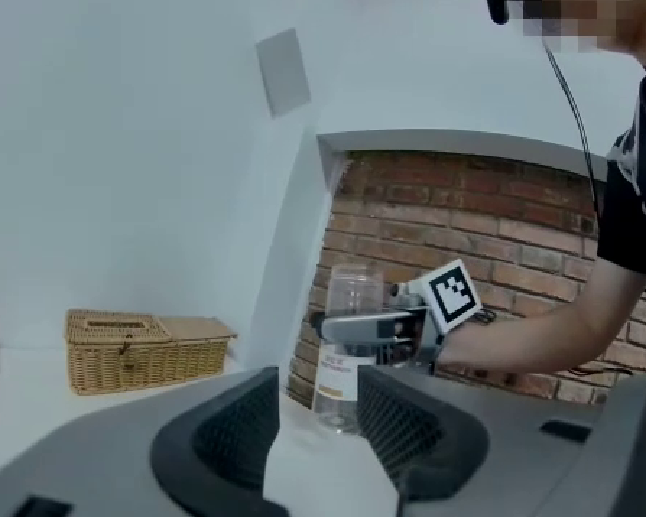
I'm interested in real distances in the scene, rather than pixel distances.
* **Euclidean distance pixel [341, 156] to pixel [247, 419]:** 29.1 inches
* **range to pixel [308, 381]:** 23.8 inches
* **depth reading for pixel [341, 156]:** 26.9 inches
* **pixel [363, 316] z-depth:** 8.4 inches
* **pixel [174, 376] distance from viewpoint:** 12.7 inches
